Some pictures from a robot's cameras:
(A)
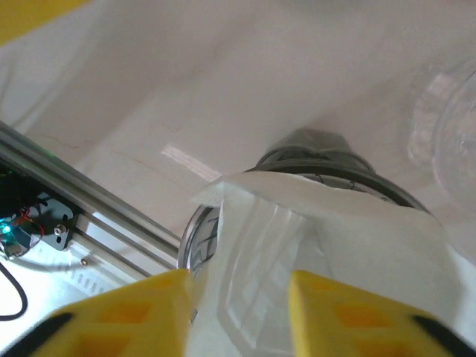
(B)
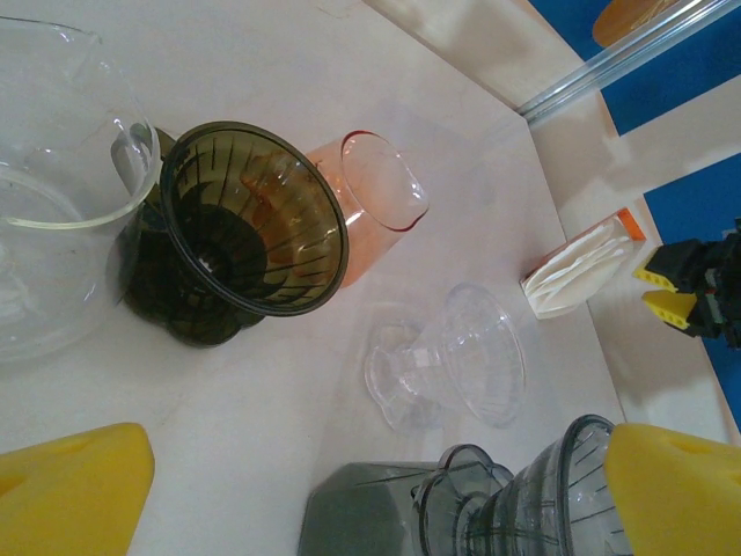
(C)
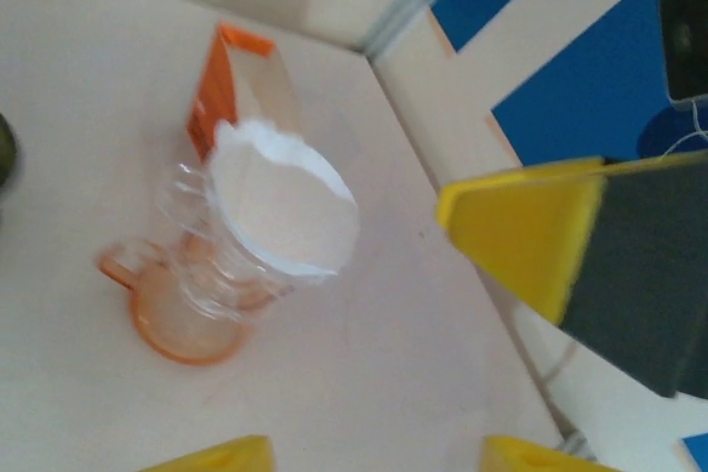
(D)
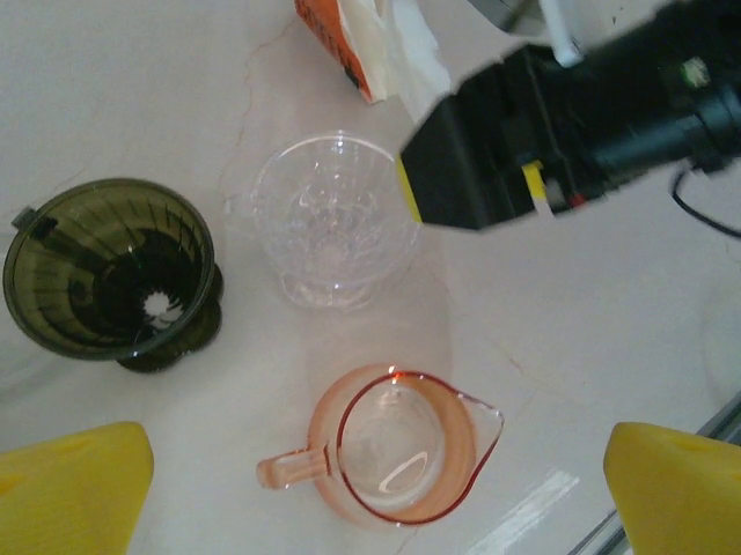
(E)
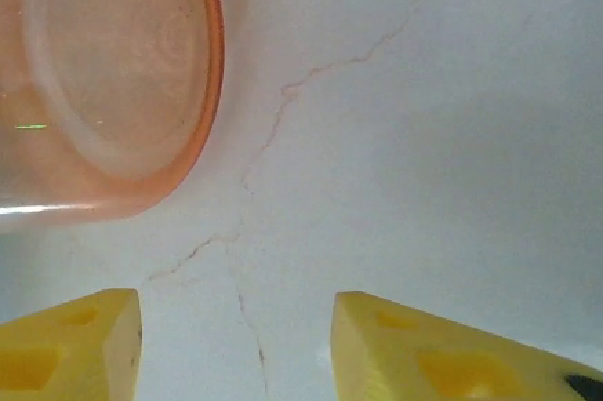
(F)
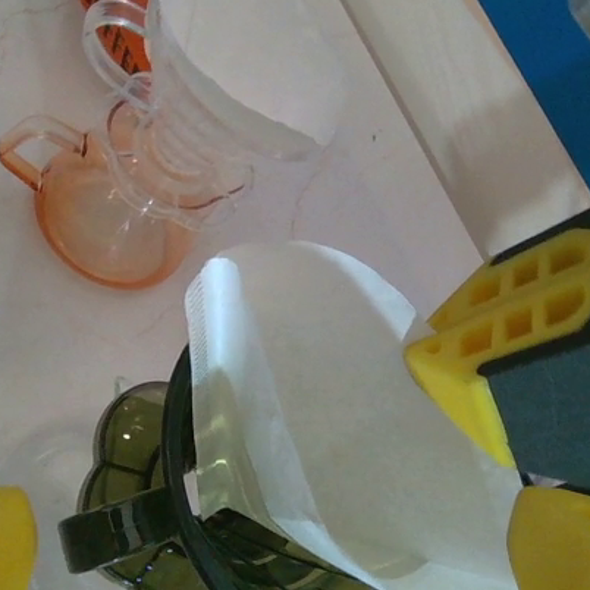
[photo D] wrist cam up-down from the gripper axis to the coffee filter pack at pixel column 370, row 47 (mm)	up by 81
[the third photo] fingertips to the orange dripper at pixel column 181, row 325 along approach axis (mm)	245
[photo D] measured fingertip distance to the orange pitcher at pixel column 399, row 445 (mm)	234
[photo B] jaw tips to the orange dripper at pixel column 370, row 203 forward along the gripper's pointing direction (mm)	218
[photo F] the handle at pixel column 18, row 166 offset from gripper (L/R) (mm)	left by 140
